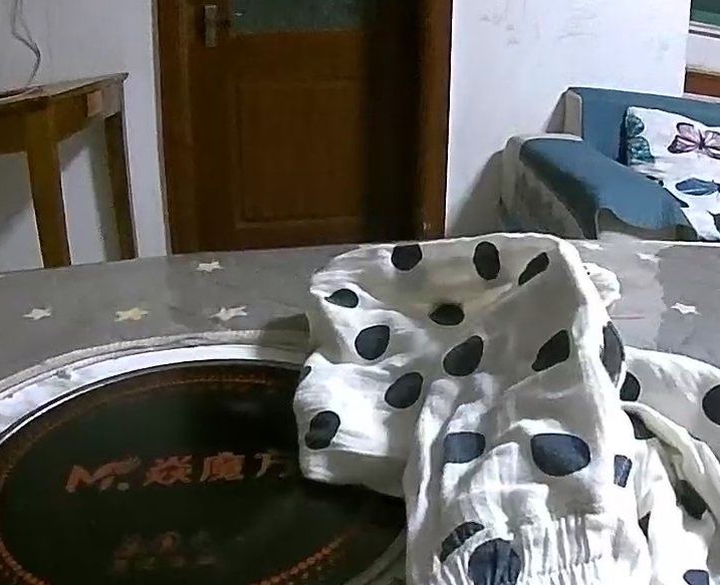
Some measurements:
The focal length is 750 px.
Distance of the spot at <465, 512> from the lens? I need it in meters. Number only. 0.22
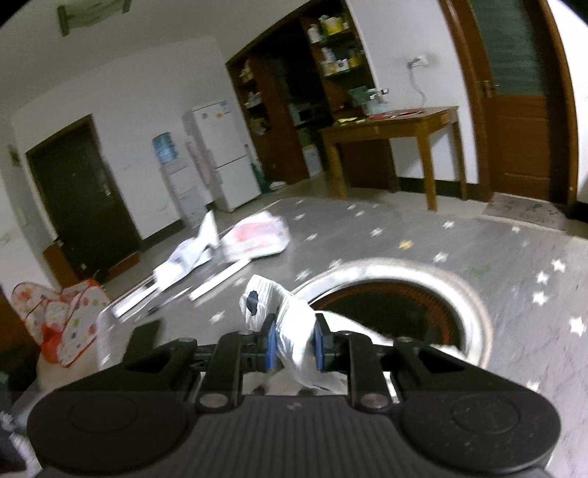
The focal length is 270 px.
Distance of the spot at <195, 108> from the lens? I need it in meters. Number only. 2.83
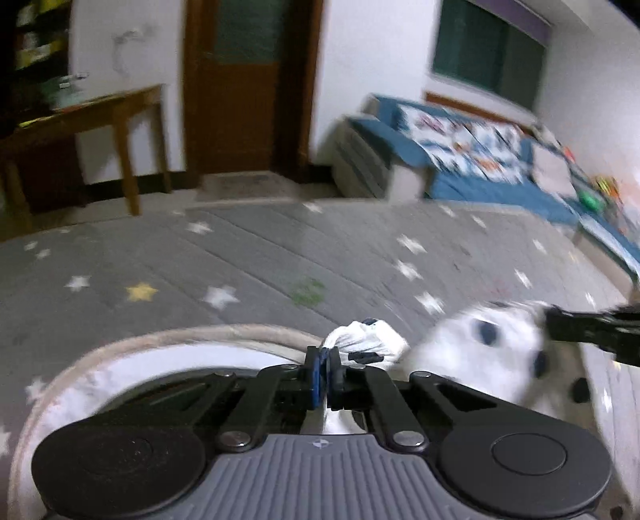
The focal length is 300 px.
Distance of the spot at <414, 123> from the lens? I need it in meters. Number only. 1.65
